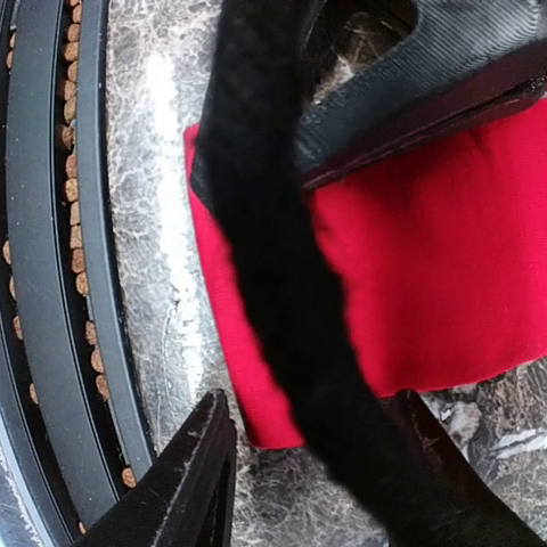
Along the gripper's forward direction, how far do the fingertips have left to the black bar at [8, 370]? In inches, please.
0.6 in
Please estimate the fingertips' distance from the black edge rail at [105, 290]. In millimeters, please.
70 mm
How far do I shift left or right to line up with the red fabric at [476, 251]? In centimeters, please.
4.6 cm to the right
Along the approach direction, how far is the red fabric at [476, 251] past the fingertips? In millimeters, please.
40 mm
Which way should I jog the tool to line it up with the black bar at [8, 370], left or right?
left
